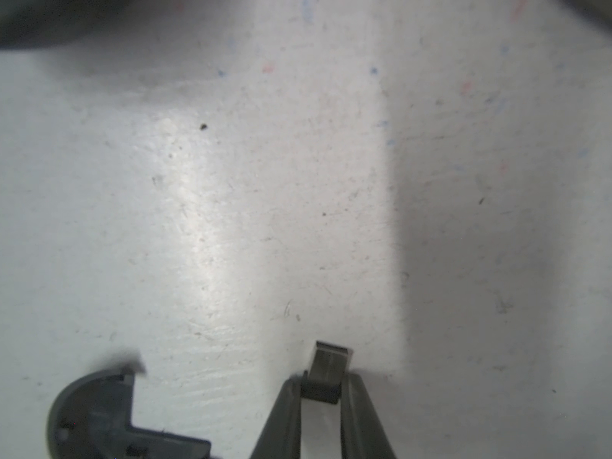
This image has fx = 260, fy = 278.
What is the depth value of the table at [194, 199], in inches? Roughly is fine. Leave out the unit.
3
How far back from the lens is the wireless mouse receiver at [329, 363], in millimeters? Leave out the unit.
91
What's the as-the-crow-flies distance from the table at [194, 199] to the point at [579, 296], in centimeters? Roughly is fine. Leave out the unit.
14
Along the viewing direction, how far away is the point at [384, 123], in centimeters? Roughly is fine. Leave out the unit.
8
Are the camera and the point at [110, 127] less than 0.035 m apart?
no
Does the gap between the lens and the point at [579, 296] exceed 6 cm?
yes
